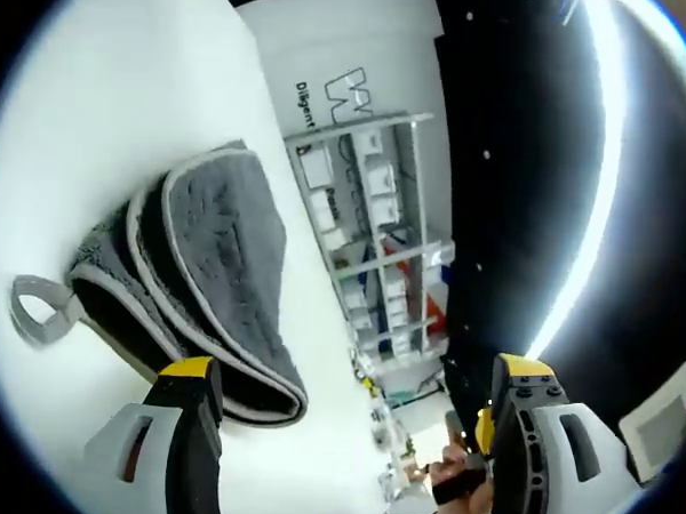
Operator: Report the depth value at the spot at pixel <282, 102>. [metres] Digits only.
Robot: 2.158
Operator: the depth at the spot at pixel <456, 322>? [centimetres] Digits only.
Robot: 433.8
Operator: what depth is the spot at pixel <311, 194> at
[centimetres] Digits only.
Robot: 253.2
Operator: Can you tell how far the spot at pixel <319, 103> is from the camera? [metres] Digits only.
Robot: 2.242
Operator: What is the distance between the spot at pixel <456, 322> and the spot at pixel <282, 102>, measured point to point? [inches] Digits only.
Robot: 184.9
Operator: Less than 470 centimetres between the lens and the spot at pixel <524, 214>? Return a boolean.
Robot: true
